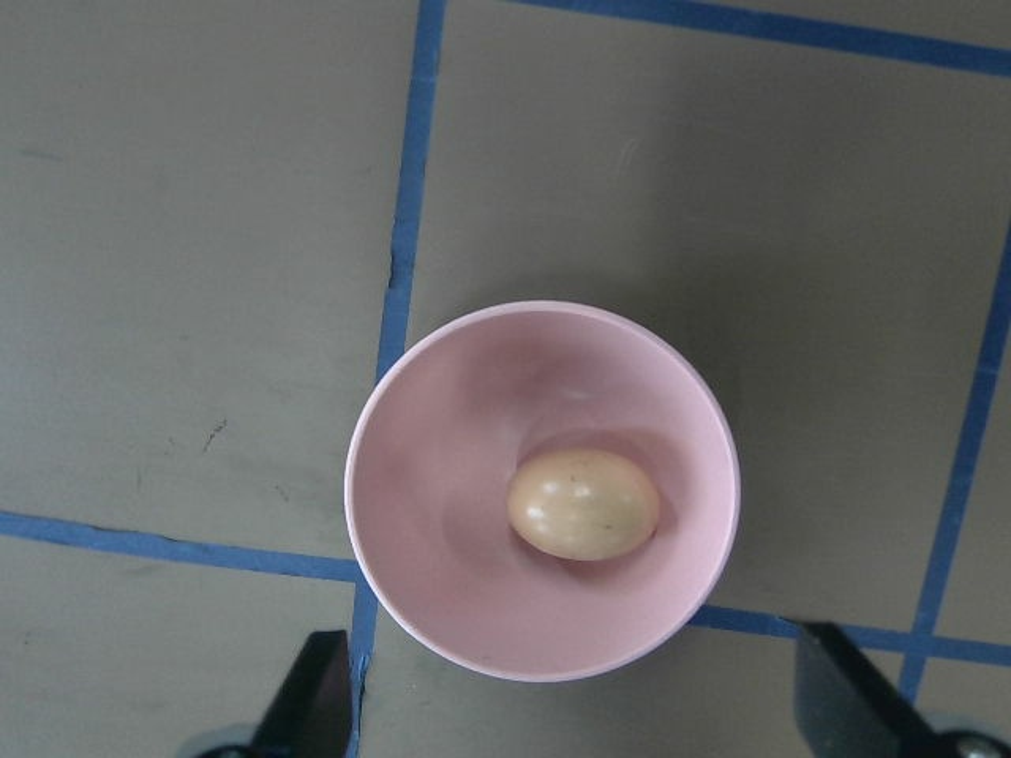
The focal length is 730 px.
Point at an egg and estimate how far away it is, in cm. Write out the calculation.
Location: (585, 504)
Edge pixels: (507, 503), (659, 503)
Apparent size = 659 - 507 = 152 px
Physical size ≈ 5.8 cm
Depth = focal length · physical size / apparent size = 730 · 5.8 / 152 = 27.9 cm
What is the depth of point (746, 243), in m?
0.289
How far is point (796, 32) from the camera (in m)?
0.276
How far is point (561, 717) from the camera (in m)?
0.324
